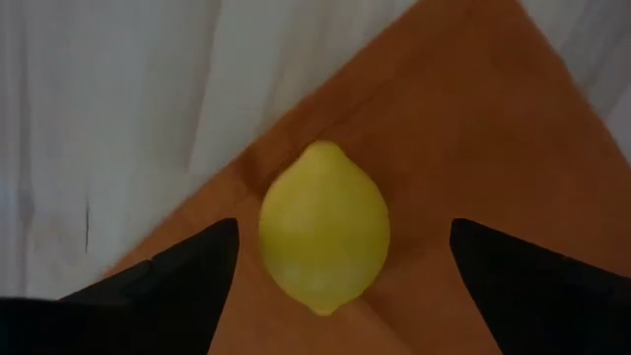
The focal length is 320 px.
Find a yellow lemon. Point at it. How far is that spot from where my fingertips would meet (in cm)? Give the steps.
Where the fingertips would meet: pixel (347, 236), depth ≈ 11.0 cm
Yellow lemon: pixel (323, 227), depth ≈ 9.1 cm
Forward = object depth - fingertip depth = 9.1 - 11.0 = -1.9 cm
Right of the fingertips ≈ -0.8 cm
Down from the fingertips ≈ -0.6 cm
Straight-line distance = √(forward² + right² + down²) = √((-1.9)² + (-0.8)² + (-0.6)²) = 2.1 cm
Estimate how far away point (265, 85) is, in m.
0.12
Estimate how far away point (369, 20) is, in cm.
10.7
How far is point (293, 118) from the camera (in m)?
0.12
